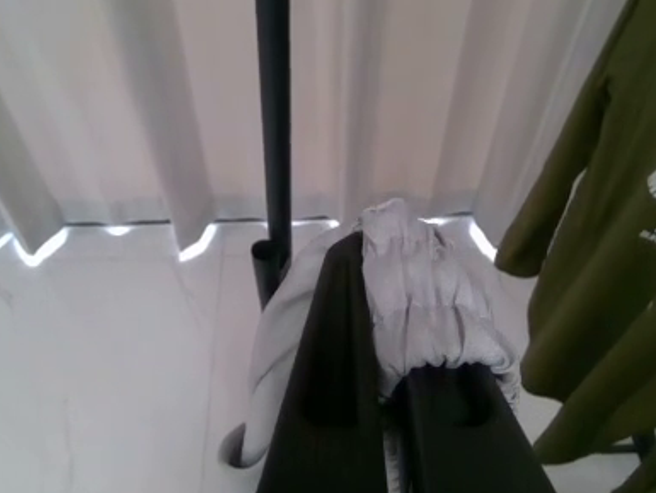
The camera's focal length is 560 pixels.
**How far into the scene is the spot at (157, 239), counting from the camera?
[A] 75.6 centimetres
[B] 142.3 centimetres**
B

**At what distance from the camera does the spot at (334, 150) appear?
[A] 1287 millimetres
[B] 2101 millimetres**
A

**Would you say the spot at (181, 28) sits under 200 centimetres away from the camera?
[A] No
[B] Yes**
B

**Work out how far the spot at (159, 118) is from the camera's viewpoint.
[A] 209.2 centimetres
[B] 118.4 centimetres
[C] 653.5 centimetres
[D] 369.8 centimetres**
B

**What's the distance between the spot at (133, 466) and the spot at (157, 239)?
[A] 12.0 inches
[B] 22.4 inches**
B

